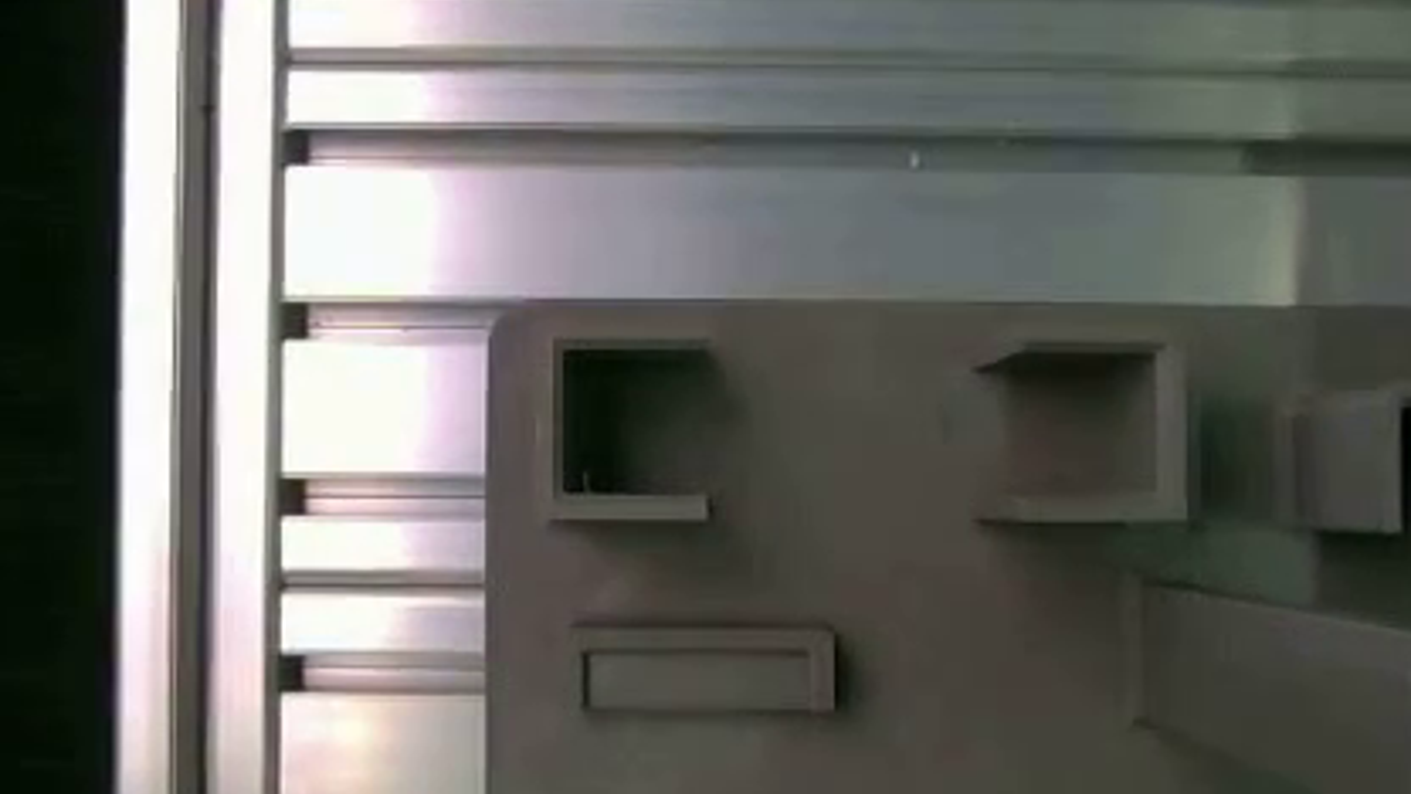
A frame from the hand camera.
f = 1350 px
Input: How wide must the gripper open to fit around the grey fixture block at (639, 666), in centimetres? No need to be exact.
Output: 2 cm
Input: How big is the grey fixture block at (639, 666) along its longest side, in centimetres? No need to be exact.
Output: 5 cm
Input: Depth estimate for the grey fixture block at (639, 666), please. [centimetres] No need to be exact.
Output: 29 cm
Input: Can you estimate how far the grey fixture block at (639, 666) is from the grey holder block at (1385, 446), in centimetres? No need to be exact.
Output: 16 cm
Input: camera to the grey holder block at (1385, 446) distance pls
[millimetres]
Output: 261 mm
